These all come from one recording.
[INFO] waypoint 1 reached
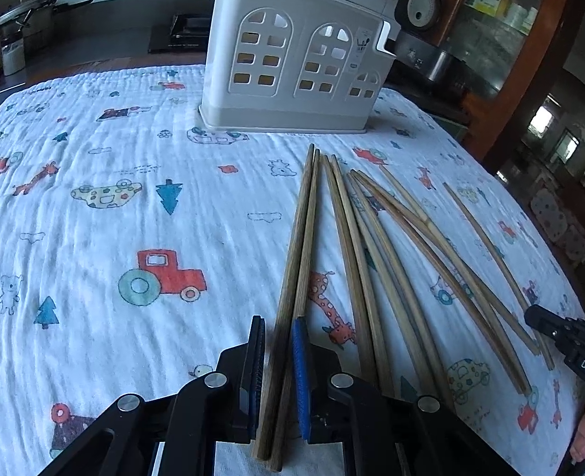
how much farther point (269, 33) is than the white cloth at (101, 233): 4.9 cm
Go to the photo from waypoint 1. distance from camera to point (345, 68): 24.0 cm
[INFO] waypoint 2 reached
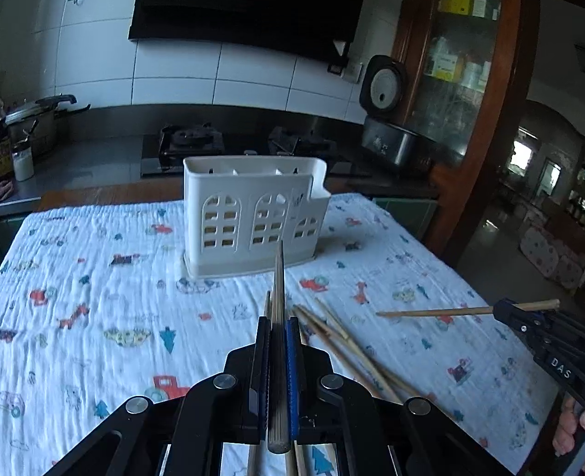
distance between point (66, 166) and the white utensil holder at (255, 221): 68.6 cm
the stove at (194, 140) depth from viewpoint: 81.2 cm
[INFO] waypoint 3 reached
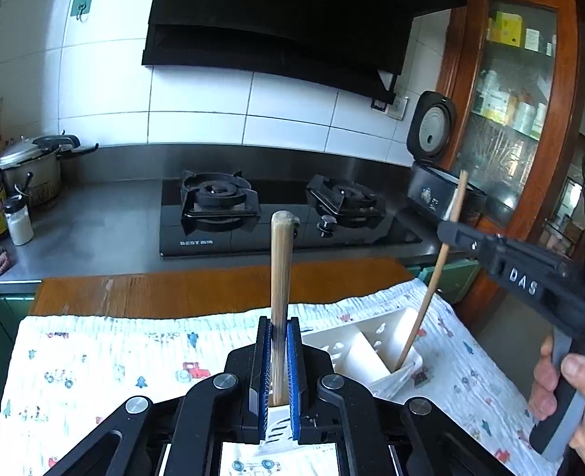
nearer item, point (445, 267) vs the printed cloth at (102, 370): The printed cloth at (102, 370)
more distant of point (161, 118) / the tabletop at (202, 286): Point (161, 118)
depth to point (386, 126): 112.6 cm
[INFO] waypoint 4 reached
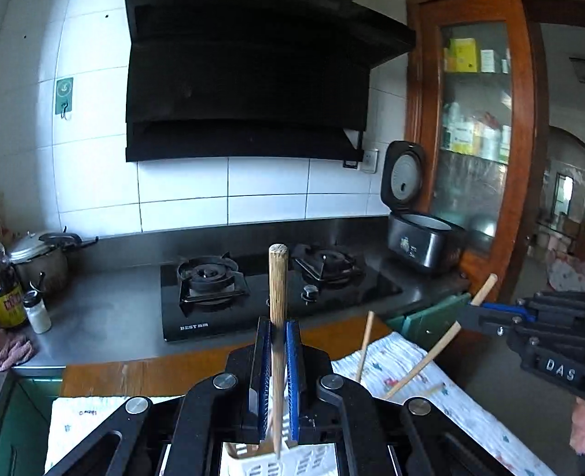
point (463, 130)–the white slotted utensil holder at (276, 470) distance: 135.1 cm
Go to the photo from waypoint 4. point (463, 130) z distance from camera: 104.2 cm
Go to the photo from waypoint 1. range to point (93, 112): 22.9 cm
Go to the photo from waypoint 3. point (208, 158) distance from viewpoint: 90.9 cm
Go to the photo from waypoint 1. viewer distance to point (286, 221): 18.7 cm
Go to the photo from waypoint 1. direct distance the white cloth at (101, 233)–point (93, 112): 19.1 cm
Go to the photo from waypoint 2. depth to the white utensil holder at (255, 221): 34.2 cm
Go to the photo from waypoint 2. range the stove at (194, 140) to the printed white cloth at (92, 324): 69.8 cm
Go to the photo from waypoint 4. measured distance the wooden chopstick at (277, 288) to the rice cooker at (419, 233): 100.9 cm
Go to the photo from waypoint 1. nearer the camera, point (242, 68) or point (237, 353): Point (237, 353)
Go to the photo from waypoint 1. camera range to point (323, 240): 18.4 cm
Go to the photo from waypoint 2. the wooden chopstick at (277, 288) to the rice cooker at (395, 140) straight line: 106.4 cm
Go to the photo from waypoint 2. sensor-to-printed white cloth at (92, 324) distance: 24.7 cm
